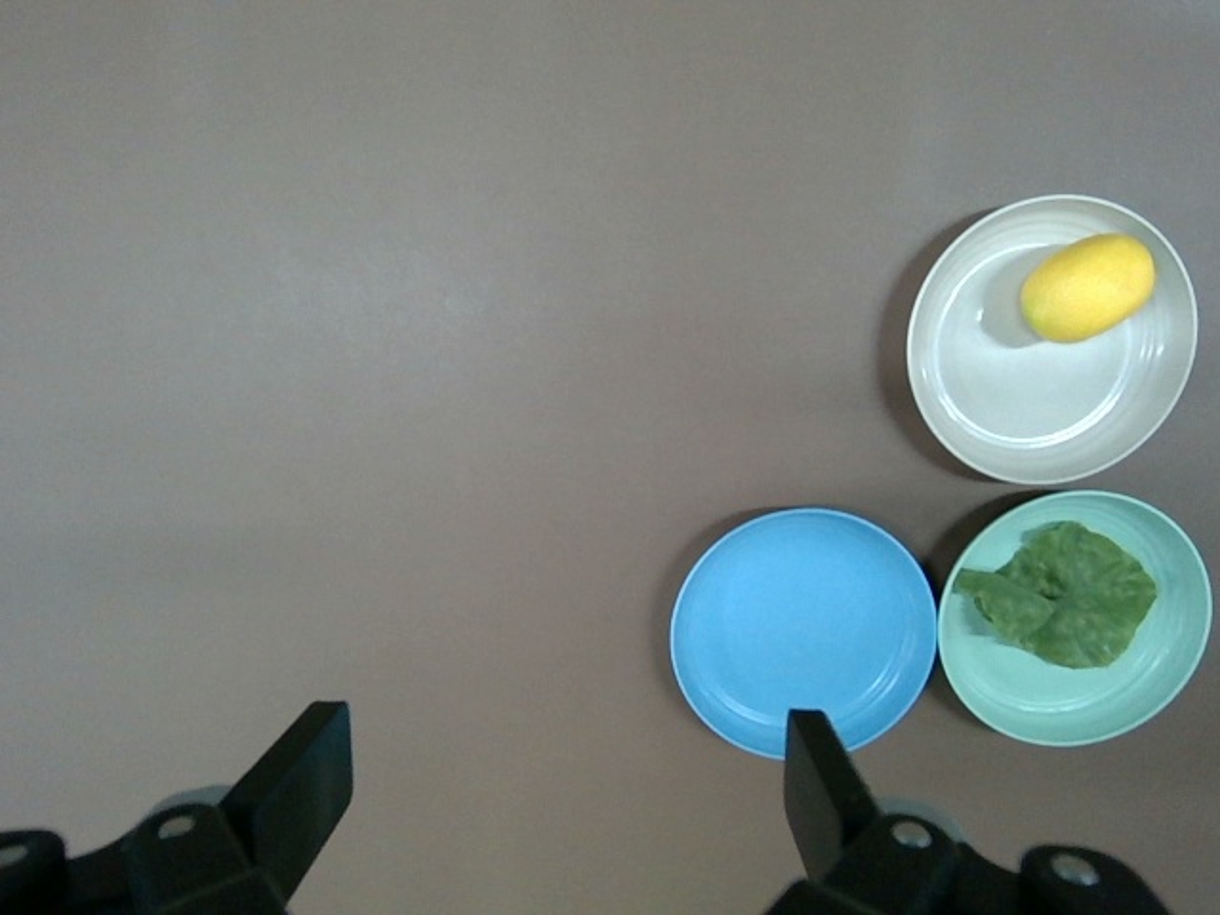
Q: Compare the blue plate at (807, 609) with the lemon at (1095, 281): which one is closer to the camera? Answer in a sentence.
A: From the camera's viewpoint, the closer of the blue plate at (807, 609) and the lemon at (1095, 281) is the lemon.
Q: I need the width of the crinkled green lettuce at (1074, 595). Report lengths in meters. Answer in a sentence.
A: The crinkled green lettuce at (1074, 595) has a width of 0.111 meters.
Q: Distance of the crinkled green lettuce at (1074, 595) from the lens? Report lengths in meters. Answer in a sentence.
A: The z-distance from the camera to the crinkled green lettuce at (1074, 595) is 0.550 meters.
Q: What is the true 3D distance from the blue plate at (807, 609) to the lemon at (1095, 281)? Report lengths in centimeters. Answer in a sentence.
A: The direct distance between the blue plate at (807, 609) and the lemon at (1095, 281) works out to 29.1 centimeters.
